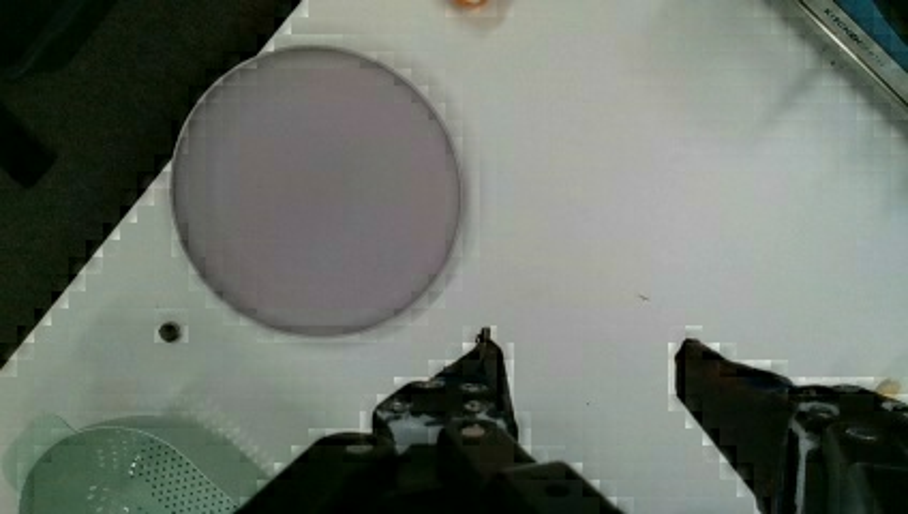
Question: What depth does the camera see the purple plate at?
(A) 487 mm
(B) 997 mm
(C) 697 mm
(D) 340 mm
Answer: A

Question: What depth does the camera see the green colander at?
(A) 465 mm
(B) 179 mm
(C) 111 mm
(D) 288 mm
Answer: A

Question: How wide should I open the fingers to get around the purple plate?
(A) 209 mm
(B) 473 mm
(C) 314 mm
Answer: A

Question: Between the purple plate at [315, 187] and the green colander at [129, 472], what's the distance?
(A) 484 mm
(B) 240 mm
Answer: B

